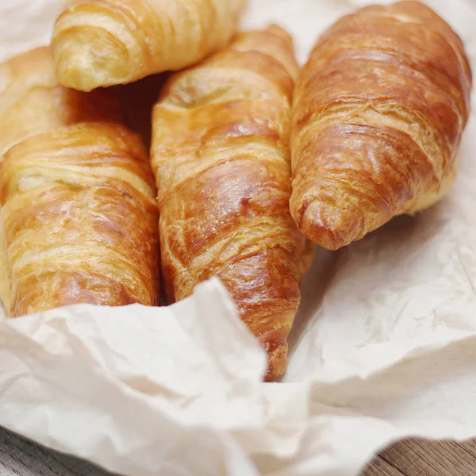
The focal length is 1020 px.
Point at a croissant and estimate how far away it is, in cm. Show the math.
Pixel: (232, 183)
Edge pixels: (223, 52), (268, 378)
Size in the image = √((268 - 223)² + (378 - 52)²) = 329 px
Real size ≈ 12.5 cm
Depth = focal length × real size / size in the image = 1020 × 12.5 / 329 = 38.8 cm
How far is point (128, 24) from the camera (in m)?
0.405
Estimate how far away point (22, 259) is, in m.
0.373
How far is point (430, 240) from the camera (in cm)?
41.1
